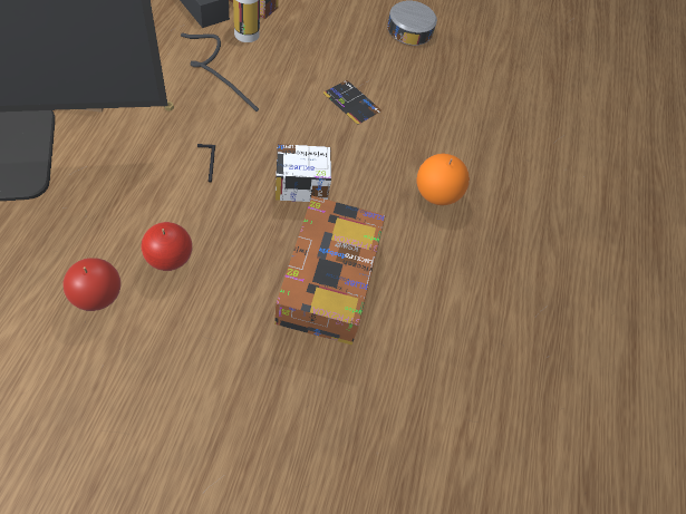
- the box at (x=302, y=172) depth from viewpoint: 79.9 cm
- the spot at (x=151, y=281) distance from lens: 74.6 cm
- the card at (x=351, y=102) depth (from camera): 95.8 cm
